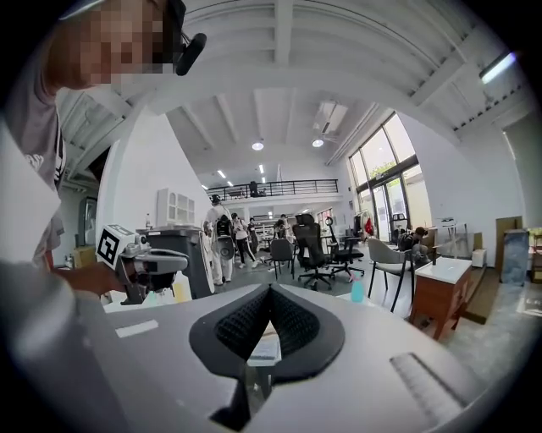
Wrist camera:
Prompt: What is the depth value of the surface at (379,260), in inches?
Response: I'd estimate 44.7 in.

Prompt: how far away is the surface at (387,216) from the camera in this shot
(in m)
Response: The camera is 3.951 m from the surface at (387,216).

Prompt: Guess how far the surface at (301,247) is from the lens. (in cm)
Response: The surface at (301,247) sits about 206.7 cm away.

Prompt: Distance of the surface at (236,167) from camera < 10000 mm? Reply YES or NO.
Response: YES

